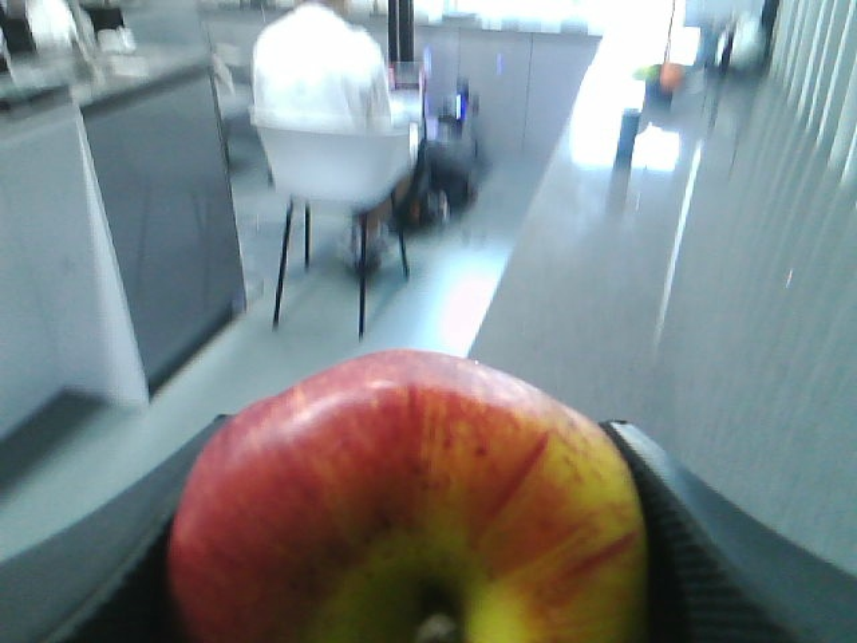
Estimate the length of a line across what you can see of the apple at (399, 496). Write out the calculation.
Physical span ≈ 6.4 cm
Endpoints: (182, 496), (636, 496)
Span in the image = 636 - 182 = 454 px
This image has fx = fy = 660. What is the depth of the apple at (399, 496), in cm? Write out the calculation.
Depth = focal length × physical span / span in the image = 660 × 6.4 / 454 = 9.3 cm
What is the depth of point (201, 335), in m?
2.42
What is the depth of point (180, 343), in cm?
229.2
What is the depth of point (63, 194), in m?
1.82
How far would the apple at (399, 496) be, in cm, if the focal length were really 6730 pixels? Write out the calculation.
Depth = focal length × physical span / span in the image = 6730 × 6.4 / 454 = 94.9 cm
